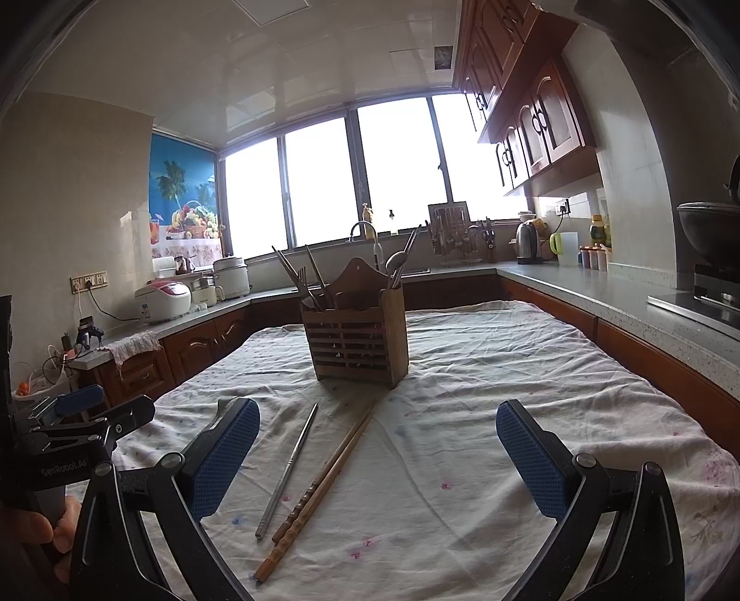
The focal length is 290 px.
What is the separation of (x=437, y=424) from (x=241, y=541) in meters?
0.227

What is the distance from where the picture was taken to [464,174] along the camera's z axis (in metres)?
1.938

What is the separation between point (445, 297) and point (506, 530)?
132.9 centimetres

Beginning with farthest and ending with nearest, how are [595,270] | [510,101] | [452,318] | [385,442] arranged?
1. [510,101]
2. [595,270]
3. [452,318]
4. [385,442]

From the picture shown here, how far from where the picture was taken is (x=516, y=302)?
0.692 m

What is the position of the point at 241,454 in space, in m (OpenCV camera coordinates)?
(-0.049, 0.050, 0.087)

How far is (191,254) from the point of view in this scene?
75.33 inches

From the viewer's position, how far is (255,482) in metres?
0.221

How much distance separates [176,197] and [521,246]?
245.2 centimetres

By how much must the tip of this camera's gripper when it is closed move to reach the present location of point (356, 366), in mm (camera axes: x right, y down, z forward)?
(-29, 36, 290)

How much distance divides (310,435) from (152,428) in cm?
26.4

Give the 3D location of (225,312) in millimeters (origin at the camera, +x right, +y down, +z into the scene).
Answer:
(-816, -25, 1392)

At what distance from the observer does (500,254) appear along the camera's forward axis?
172.9 centimetres

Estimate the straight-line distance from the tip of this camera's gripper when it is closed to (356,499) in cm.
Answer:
13.2

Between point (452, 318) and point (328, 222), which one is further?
point (328, 222)

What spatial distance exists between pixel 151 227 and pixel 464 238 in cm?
215.5

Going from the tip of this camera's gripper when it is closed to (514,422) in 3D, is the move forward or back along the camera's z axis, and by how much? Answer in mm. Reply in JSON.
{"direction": "back", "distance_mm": 40}

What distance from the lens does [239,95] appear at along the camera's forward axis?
1421mm

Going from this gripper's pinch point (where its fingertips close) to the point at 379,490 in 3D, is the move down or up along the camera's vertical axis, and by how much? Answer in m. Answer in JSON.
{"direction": "down", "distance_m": 0.107}

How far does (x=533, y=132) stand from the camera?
1.018 metres

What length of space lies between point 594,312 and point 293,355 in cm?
65.0

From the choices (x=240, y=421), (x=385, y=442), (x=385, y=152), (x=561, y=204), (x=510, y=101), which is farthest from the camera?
(x=385, y=152)

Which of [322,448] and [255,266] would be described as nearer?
[322,448]

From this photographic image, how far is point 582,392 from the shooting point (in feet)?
0.881

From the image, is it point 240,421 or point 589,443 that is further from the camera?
point 589,443

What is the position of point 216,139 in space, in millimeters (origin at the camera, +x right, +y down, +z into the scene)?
(-1498, -1677, 1983)

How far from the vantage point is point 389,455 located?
252 mm
